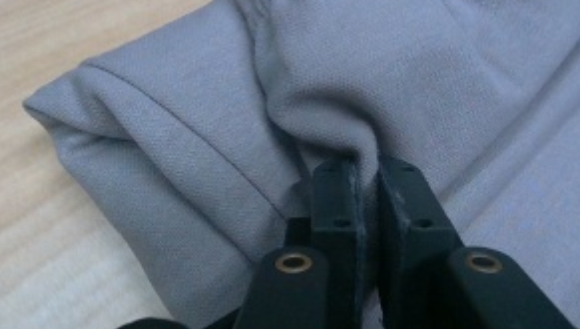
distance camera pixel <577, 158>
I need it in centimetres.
10.8 centimetres.

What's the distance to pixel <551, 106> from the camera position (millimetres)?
115 millimetres.

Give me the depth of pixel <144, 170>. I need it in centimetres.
9.9 centimetres.

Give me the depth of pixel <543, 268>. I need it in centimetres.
9.1 centimetres.

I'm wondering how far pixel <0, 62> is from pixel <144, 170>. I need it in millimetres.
75 millimetres.

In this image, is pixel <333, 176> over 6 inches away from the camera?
No.

